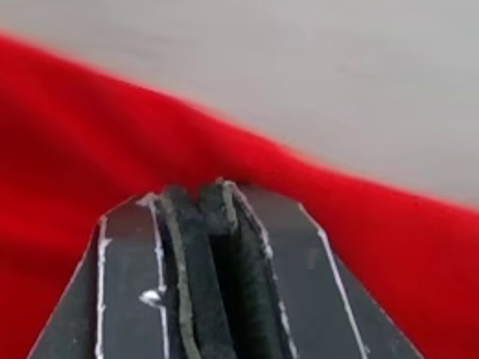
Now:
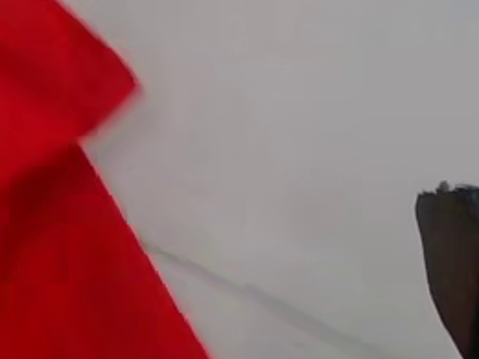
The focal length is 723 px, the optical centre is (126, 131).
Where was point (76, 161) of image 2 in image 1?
moved
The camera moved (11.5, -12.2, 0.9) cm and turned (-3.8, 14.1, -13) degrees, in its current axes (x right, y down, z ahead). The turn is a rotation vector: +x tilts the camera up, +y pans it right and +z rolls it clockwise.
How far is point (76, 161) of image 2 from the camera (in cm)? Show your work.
In image 1: it moved, so can't triangulate
Depth ~ 17.3 cm
